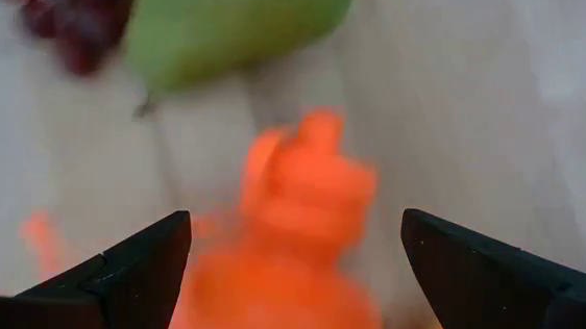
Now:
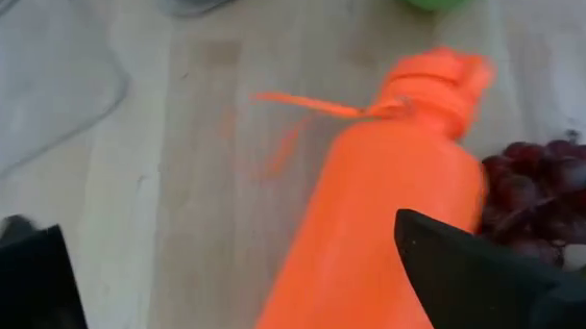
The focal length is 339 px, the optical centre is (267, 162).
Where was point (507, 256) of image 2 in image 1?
on the gripper
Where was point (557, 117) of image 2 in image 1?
out of view
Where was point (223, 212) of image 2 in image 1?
out of view
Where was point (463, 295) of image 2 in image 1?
on the gripper
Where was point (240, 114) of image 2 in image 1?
out of view
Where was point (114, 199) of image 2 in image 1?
out of view
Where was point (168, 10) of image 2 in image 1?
out of view
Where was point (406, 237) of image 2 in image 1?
on the gripper
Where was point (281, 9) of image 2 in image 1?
out of view
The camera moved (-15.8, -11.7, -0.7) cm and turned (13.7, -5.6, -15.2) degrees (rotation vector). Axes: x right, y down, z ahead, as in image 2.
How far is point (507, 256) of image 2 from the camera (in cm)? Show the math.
Same point in image 1: it moves with the camera, so can't triangulate
Depth ≈ 7.1 cm
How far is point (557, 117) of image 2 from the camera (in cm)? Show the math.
Same point in image 1: out of view, so can't triangulate
Depth ≈ 21.6 cm
